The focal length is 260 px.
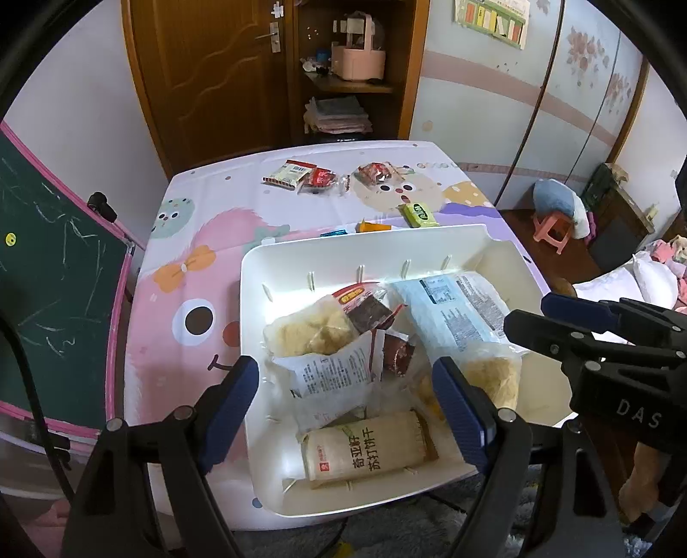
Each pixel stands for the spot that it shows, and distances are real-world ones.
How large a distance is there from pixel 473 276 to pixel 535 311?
94 millimetres

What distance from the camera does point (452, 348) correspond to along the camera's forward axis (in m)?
0.231

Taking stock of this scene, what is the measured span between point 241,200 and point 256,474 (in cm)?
41.7

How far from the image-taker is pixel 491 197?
1347 mm

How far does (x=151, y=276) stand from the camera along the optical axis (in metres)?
0.335

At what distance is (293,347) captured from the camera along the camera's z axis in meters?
0.262

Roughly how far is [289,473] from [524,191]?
188.1 centimetres

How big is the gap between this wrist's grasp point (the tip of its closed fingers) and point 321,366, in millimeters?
96

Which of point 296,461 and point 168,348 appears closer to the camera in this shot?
point 296,461

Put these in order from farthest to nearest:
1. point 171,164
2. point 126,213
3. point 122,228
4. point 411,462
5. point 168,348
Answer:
point 171,164
point 126,213
point 122,228
point 168,348
point 411,462

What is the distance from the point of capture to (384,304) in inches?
11.98

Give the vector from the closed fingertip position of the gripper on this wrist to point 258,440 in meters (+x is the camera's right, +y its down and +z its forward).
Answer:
(-0.064, 0.082, 0.044)

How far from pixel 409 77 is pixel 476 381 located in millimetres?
982

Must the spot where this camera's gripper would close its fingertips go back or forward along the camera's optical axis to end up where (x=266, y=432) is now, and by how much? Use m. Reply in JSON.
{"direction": "forward", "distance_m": 0.069}

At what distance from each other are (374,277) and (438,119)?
3.161 ft

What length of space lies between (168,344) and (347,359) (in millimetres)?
233

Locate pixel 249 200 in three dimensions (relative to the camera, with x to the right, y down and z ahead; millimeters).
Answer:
(-160, -158, 423)

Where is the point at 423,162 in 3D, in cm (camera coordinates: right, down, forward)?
(18.2, -28.5, 51.5)

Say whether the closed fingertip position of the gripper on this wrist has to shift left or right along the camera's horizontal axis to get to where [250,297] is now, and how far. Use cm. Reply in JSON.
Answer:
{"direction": "left", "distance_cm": 8.9}

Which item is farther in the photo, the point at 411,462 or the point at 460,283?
the point at 460,283

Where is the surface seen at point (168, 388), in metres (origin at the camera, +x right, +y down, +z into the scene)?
(-0.207, 0.117, 0.250)

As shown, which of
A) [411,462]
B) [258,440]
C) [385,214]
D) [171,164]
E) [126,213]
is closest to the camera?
[258,440]

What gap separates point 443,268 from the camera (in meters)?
0.335

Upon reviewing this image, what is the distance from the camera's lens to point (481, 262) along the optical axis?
32.5 centimetres

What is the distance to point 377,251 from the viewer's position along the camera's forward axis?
291 mm

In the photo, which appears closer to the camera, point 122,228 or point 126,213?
point 122,228

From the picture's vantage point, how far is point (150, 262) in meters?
0.349
